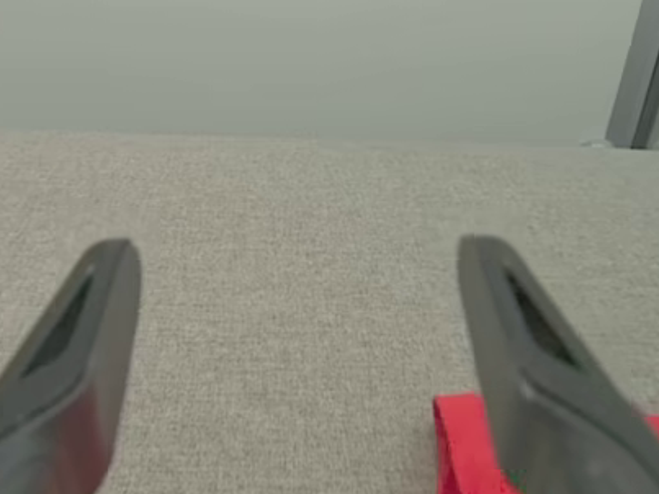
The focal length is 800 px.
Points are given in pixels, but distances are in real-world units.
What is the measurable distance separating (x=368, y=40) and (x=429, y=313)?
0.450m

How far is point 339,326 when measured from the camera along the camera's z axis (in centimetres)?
28.8

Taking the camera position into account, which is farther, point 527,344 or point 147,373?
point 147,373

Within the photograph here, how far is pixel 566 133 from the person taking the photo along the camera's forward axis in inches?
29.72

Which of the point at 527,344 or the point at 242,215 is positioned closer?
the point at 527,344

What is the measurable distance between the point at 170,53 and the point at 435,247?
1.438ft

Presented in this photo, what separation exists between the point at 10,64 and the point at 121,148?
350 millimetres

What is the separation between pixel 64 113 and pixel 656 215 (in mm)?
532

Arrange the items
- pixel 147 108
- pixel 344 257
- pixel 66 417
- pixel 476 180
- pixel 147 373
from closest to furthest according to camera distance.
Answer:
pixel 66 417, pixel 147 373, pixel 344 257, pixel 476 180, pixel 147 108

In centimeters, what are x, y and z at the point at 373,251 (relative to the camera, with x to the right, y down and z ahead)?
(1.9, 0.1, 33.2)

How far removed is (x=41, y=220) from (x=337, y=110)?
1.404 feet

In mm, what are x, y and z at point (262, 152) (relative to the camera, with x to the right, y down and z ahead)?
(-34, -50, 413)

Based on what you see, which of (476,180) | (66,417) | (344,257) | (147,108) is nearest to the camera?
(66,417)

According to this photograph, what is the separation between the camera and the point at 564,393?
0.079 meters

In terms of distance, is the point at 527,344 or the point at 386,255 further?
the point at 386,255

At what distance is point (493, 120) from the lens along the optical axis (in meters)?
0.744

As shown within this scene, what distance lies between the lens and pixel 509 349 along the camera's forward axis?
0.281 ft

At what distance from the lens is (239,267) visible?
31.6 centimetres

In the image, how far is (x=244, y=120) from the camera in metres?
0.734

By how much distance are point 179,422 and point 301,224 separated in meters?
0.126

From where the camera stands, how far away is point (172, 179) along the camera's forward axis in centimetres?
38.1

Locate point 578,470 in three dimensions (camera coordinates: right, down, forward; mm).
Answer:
(23, 20, 74)

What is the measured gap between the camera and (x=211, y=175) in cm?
38.6
